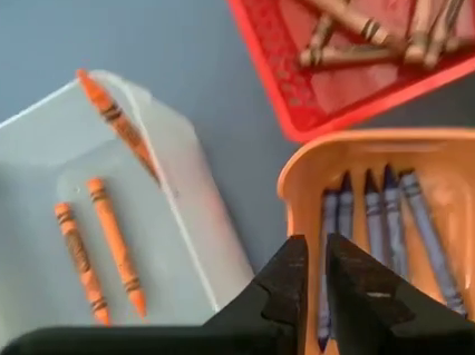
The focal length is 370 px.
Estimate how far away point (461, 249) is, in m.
0.188
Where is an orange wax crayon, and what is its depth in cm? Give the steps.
Pixel: (97, 188)
Edges: (92, 178), (143, 316)
Apparent size = sqrt((143 - 92)**2 + (316 - 178)**2) = 147 px
True size ~ 9.3 cm
Depth = focal length * true size / apparent size = 370 * 9.3 / 147 = 23.4 cm
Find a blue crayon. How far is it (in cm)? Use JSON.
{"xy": [412, 190], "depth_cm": 18.6}
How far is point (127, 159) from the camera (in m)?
0.228
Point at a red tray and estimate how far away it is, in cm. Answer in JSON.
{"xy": [325, 100], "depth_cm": 19.7}
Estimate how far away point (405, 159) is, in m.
0.184
